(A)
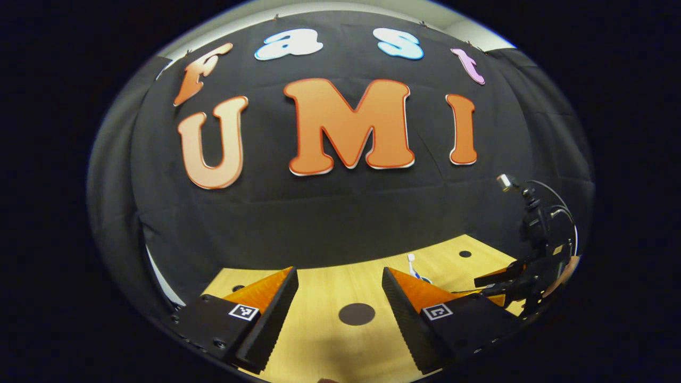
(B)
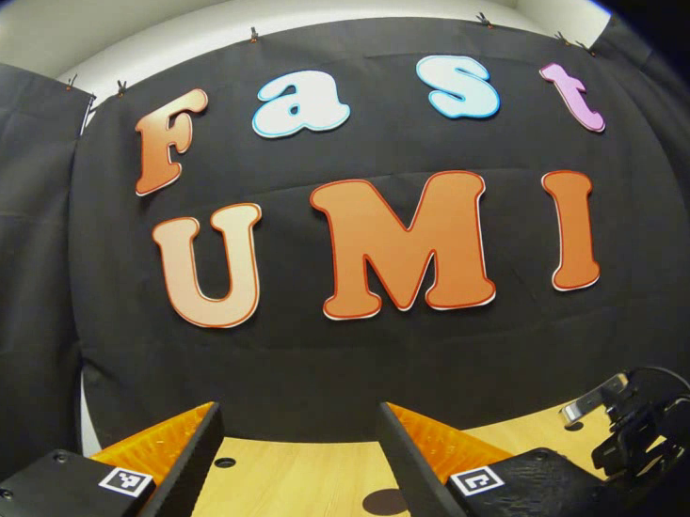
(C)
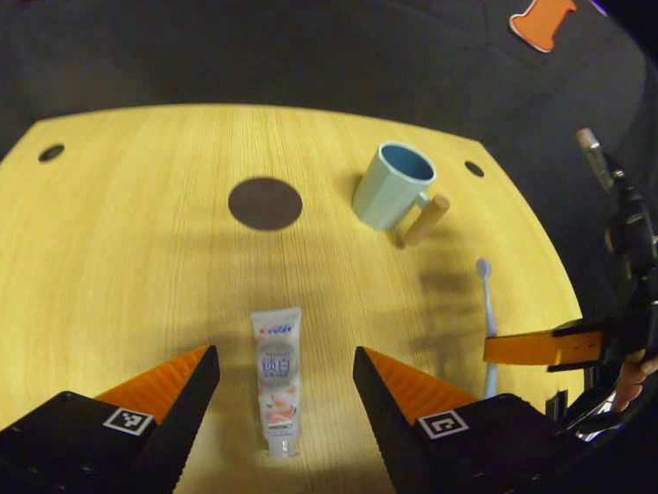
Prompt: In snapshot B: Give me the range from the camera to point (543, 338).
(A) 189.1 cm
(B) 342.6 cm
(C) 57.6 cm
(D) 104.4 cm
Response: (C)

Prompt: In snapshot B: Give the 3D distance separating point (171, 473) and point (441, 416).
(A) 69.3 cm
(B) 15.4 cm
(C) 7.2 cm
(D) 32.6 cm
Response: (A)

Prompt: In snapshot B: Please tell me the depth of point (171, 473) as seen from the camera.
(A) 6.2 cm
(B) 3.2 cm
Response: (A)

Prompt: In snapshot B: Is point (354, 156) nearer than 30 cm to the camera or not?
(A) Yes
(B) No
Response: (B)

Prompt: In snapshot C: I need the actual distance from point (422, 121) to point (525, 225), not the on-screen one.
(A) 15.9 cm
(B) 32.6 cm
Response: (B)

